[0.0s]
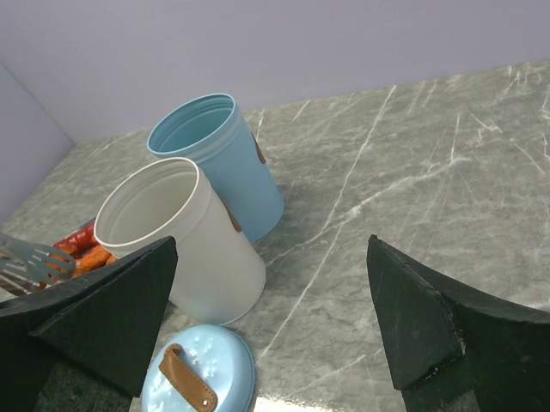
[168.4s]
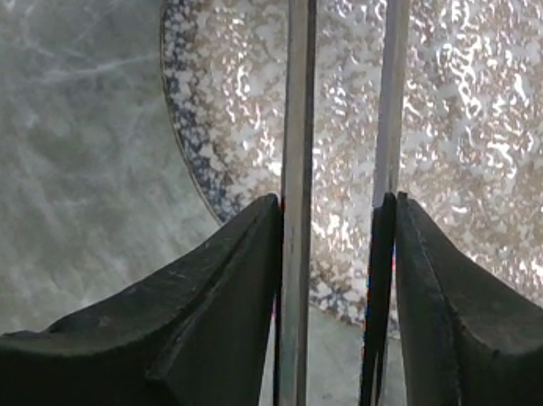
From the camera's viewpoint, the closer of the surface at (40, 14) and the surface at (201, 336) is the surface at (201, 336).
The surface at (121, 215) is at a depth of 30.8cm.
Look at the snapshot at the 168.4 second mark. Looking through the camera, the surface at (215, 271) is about 9.9cm away.
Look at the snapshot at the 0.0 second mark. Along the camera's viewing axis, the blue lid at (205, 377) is 30.1cm out.
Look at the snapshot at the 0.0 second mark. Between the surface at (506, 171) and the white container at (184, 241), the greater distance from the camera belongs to the surface at (506, 171).
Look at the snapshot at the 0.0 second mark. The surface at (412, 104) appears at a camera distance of 50.7cm.
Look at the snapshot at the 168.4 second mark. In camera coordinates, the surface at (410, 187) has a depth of 25.6cm.
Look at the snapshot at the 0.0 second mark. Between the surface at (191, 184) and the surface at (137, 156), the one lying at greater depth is the surface at (137, 156).
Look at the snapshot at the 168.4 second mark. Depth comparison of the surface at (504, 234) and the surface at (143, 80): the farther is the surface at (143, 80).
